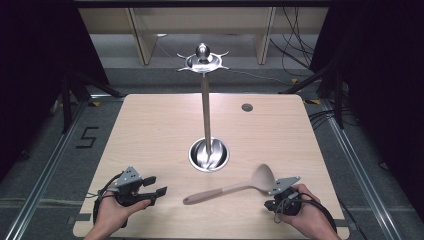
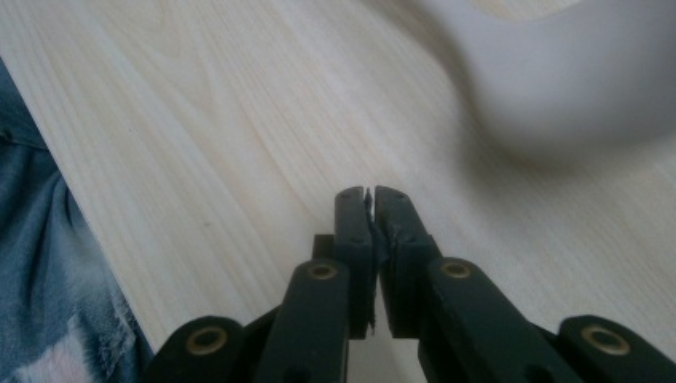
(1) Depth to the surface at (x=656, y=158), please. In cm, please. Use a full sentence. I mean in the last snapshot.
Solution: The camera sees the surface at (x=656, y=158) at a depth of 15 cm.
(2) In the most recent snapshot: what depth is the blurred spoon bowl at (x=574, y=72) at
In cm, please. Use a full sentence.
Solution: Looking through the camera, the blurred spoon bowl at (x=574, y=72) is about 15 cm away.
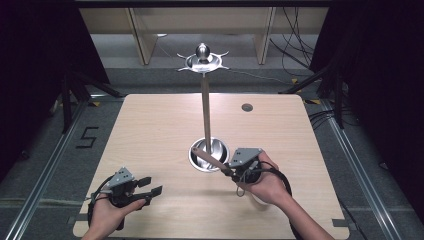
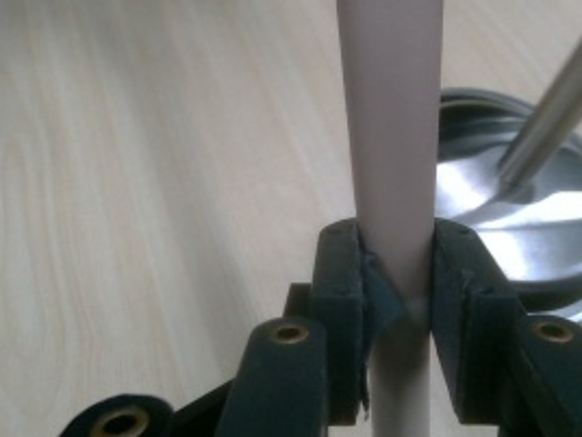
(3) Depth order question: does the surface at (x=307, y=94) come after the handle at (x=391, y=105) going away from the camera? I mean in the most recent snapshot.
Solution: Yes
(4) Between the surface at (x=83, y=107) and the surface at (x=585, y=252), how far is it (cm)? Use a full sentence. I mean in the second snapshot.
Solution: Measured point to point, the surface at (x=585, y=252) and the surface at (x=83, y=107) are 24 cm apart.
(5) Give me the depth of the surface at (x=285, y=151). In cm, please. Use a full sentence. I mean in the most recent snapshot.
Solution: Along the camera's viewing axis, the surface at (x=285, y=151) is 25 cm out.
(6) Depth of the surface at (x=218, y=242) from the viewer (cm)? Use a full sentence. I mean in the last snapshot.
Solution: The surface at (x=218, y=242) sits 22 cm from the camera.
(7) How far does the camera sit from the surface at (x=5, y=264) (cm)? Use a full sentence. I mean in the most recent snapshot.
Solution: Along the camera's viewing axis, the surface at (x=5, y=264) is 21 cm out.
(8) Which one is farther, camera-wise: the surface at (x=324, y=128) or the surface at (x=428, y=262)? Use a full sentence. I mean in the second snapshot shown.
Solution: Of the surface at (x=324, y=128) and the surface at (x=428, y=262), the one sitting further away is the surface at (x=324, y=128).
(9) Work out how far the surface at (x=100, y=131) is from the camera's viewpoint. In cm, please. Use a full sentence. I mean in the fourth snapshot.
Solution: The surface at (x=100, y=131) lies at roughly 25 cm from the camera.
